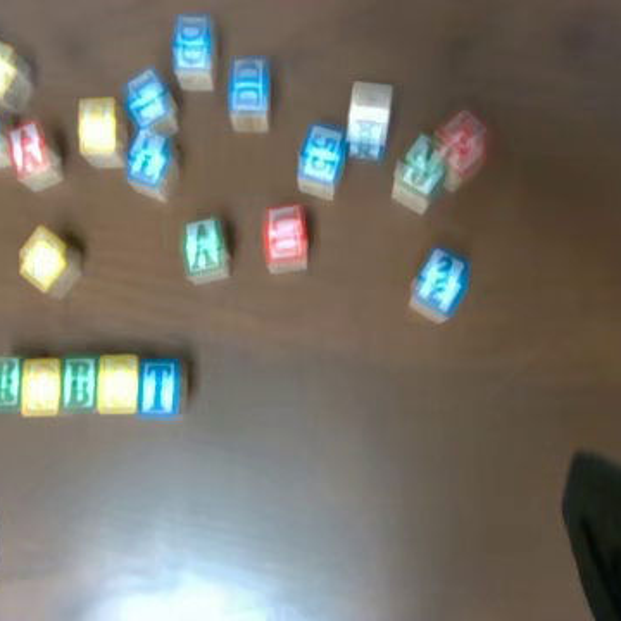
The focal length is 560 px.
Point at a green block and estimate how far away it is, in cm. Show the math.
Pixel: (80, 364)
Edge pixels: (80, 356), (80, 411)
Size in pixels = 411 - 356 = 55 px
Physical size ~ 4.1 cm
Distance = focal length * physical size / size in pixels = 560 * 4.1 / 55 = 41.7 cm
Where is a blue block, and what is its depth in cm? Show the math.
Pixel: (159, 371)
Edge pixels: (159, 418), (162, 360)
Size in pixels = sqrt((162 - 159)**2 + (418 - 360)**2) = 58 px
Physical size ~ 4.3 cm
Distance = focal length * physical size / size in pixels = 560 * 4.3 / 58 = 41.5 cm
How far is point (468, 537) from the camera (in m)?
0.40
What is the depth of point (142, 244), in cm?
46.3
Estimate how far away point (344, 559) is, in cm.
40.9
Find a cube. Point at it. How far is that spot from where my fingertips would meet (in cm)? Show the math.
Where the fingertips would meet: pixel (258, 513), depth ~ 9.5 cm
Cube: pixel (440, 285), depth ~ 40.1 cm
Forward = object depth - fingertip depth = 40.1 - 9.5 = 30.6 cm
Right of the fingertips ~ 13.0 cm
Down from the fingertips ~ -5.1 cm
Total distance = sqrt(forward**2 + right**2 + down**2) = sqrt(30.6**2 + 13.0**2 + (-5.1)**2) = 33.6 cm
